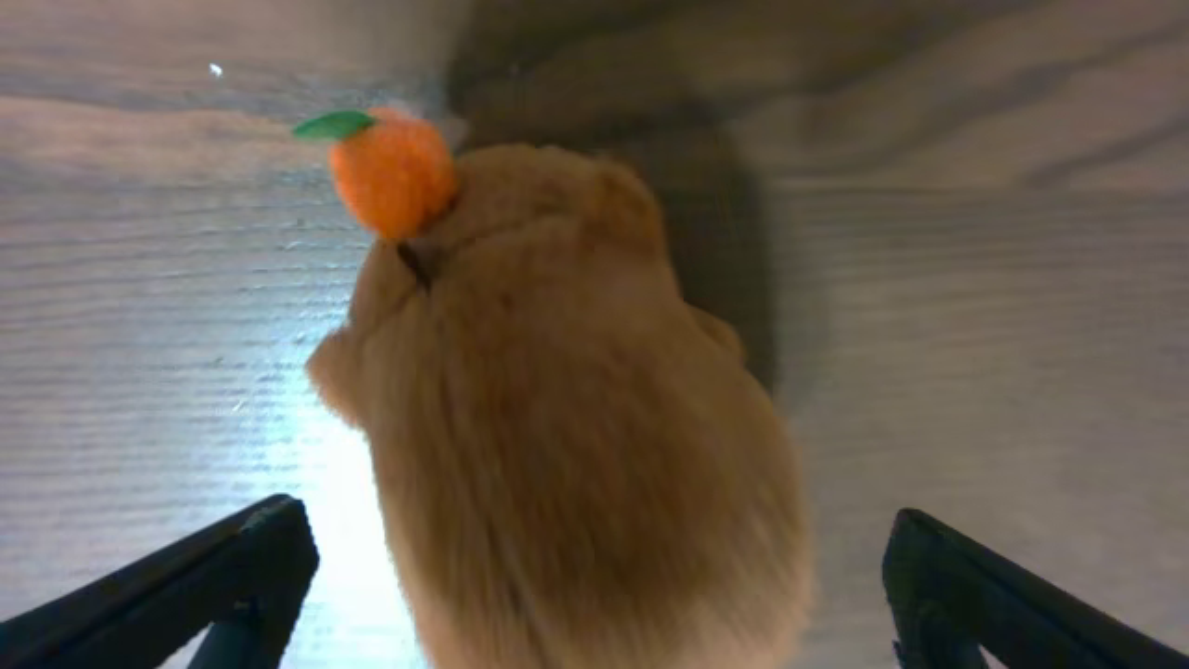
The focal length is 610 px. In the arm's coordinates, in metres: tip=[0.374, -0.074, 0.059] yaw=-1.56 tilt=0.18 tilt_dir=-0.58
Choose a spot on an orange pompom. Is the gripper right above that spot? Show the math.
Orange pompom: at (391, 151)
Where the gripper would land: (587, 553)
Error right in the image ≈ -0.029 m
Error up in the image ≈ 0.061 m
Image right, in the arm's axes = (cos(yaw), sin(yaw)) = (cos(-1.56), sin(-1.56)) = (0.011, -1.000)
Image up, in the arm's axes = (-sin(yaw), cos(yaw)) = (1.000, 0.011)
Move = error right × image right + error up × image up = -0.029 × (0.011, -1.000) + 0.061 × (1.000, 0.011) = (0.061, 0.030) m
Goal = tip + move = (0.374, -0.074) + (0.061, 0.030) = (0.435, -0.044) m
Length of the move = √(0.061² + 0.030²) = 0.068 m
Lined up (within 0.02 m)? 0.068 ≥ 0.02, so no
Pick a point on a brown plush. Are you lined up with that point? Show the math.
Brown plush: at (554, 400)
Where the gripper would land: (587, 553)
Error right in the image ≈ -0.005 m
Error up in the image ≈ 0.024 m
Image right, in the arm's axes = (cos(yaw), sin(yaw)) = (cos(-1.56), sin(-1.56)) = (0.011, -1.000)
Image up, in the arm's axes = (-sin(yaw), cos(yaw)) = (1.000, 0.011)
Move = error right × image right + error up × image up = -0.005 × (0.011, -1.000) + 0.024 × (1.000, 0.011) = (0.024, 0.005) m
Goal = tip + move = (0.374, -0.074) + (0.024, 0.005) = (0.398, -0.069) m
Length of the move = √(0.024² + 0.005²) = 0.025 m
Lined up (within 0.02 m)? 0.025 ≥ 0.02, so no
